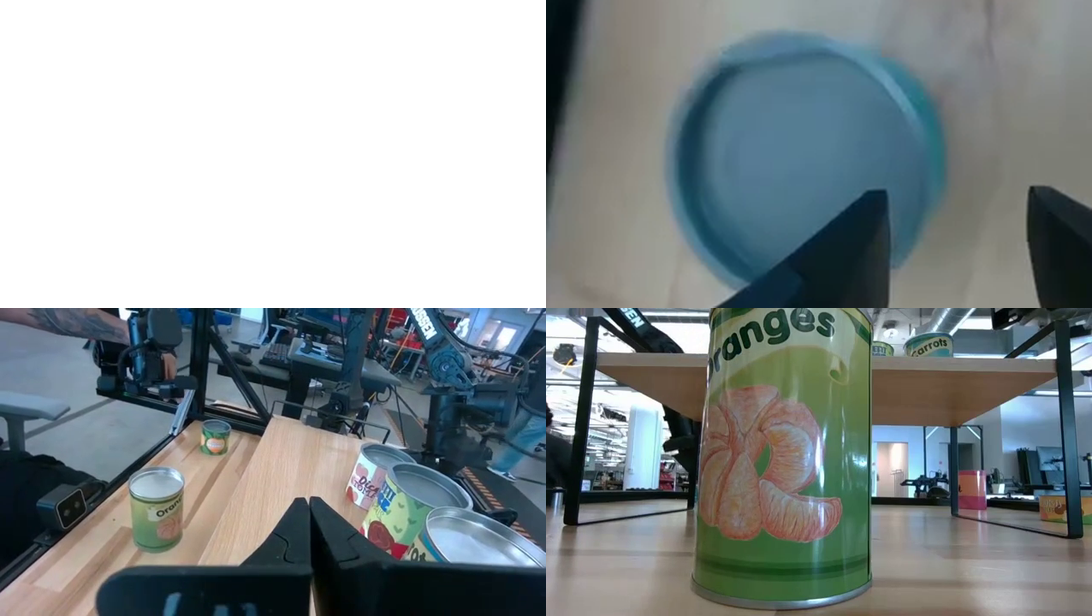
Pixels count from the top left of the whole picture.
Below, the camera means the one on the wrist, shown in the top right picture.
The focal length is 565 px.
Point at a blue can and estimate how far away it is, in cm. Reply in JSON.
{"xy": [804, 169], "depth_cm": 14.6}
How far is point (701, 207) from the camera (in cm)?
14.6
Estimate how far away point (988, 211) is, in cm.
15.4
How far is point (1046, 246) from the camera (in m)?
0.10
